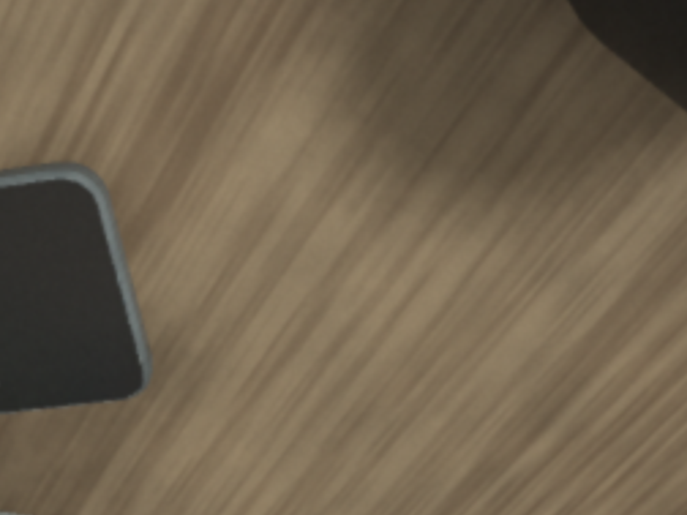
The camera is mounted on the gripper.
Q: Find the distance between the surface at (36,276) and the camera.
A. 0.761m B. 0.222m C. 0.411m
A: B.
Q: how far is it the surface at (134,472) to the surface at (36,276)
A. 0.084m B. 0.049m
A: A.
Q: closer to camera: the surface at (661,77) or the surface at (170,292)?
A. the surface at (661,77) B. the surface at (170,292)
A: A.
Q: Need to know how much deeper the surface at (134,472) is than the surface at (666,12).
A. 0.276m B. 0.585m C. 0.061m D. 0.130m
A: D.
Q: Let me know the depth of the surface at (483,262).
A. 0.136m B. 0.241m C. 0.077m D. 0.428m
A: B.
